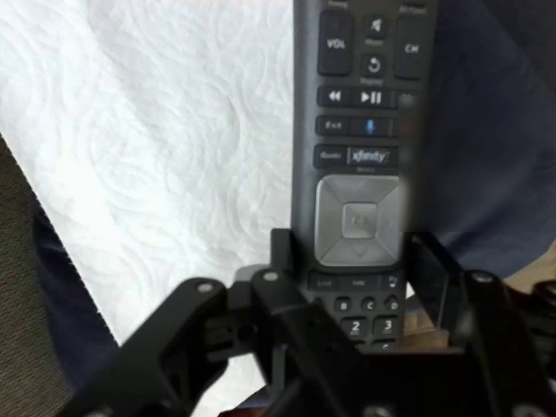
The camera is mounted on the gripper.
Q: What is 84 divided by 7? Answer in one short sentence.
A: 84 divided by 7 is 12.
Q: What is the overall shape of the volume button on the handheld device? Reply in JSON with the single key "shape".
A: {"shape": "rectangle"}
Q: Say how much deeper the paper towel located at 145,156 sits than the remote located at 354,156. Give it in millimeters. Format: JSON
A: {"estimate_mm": 54}
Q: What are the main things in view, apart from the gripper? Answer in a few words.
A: A remote control, a white paper towel and dark blue fabric
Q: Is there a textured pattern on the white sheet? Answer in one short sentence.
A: Yes, the white sheet has an embossed swirling pattern.
